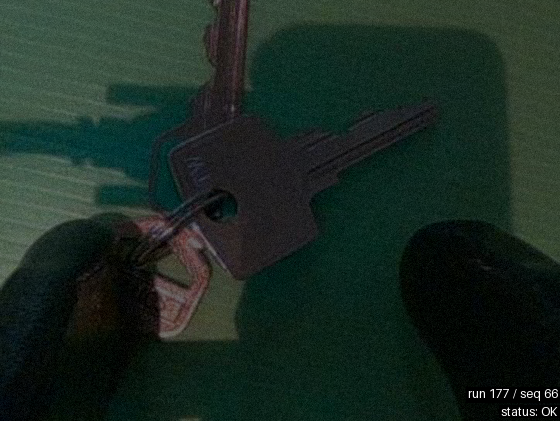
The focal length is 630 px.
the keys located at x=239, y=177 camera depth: 10.2 cm
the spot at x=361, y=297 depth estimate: 10.3 cm
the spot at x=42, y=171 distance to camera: 10.5 cm
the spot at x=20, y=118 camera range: 10.6 cm
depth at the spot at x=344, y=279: 10.5 cm
